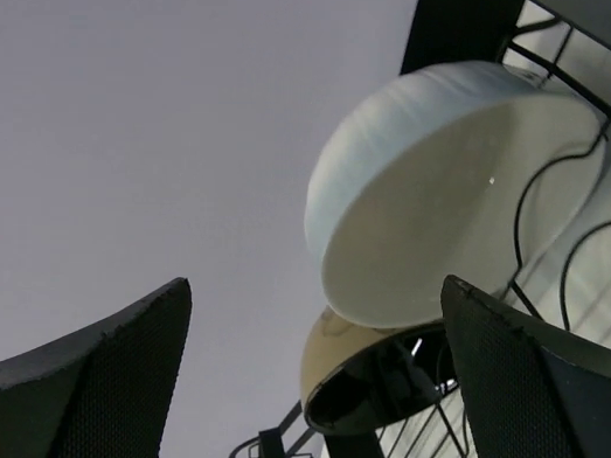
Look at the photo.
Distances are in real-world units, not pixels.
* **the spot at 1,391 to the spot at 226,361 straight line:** 510 millimeters
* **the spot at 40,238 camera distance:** 379 millimeters
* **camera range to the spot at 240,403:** 627 millimeters
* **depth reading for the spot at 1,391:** 64 millimeters
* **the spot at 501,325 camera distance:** 101 millimeters
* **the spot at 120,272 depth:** 422 millimeters
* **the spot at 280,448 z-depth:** 384 millimeters
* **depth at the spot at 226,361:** 553 millimeters
